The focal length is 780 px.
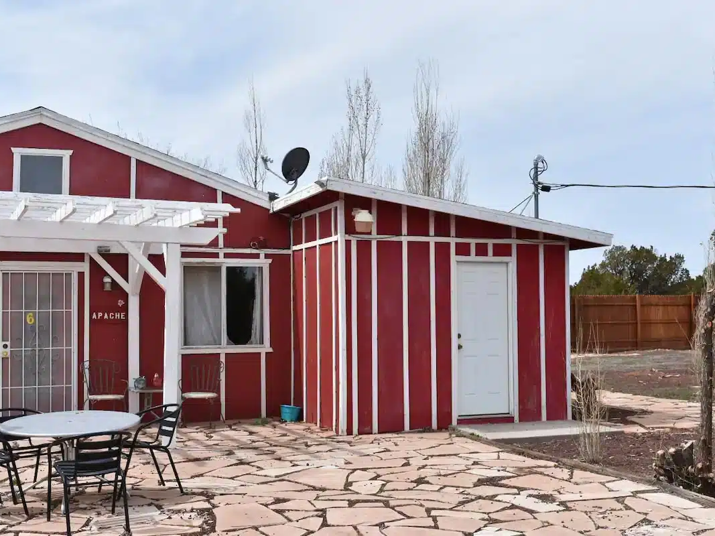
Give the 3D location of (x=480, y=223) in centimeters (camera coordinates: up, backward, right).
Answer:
(53, -919, 145)

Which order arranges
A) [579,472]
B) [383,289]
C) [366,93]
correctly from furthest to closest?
[366,93]
[383,289]
[579,472]

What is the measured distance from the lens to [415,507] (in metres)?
5.49

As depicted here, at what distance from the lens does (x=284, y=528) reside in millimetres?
4989

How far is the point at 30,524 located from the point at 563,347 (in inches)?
254

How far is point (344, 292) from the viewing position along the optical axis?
339 inches

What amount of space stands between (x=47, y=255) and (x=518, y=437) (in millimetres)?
5902

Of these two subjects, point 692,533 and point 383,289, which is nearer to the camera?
point 692,533

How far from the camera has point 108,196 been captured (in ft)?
32.0

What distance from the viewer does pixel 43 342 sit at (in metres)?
9.49

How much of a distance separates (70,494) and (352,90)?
49.4 ft

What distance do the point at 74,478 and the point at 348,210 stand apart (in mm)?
4464

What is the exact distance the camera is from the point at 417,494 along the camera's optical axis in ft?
19.2

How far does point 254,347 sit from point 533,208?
10.1 metres

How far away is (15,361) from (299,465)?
435 centimetres

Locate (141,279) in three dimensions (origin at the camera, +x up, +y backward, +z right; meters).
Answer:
(-0.14, -9.50, -2.62)

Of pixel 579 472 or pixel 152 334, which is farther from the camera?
pixel 152 334

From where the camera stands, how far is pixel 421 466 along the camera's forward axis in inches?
270

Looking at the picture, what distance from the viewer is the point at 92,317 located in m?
9.62

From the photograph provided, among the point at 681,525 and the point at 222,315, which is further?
the point at 222,315

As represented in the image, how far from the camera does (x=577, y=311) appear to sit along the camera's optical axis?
20807 mm

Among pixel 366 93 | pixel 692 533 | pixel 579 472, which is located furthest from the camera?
pixel 366 93

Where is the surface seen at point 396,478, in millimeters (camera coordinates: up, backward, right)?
(-1728, -6415, 320)
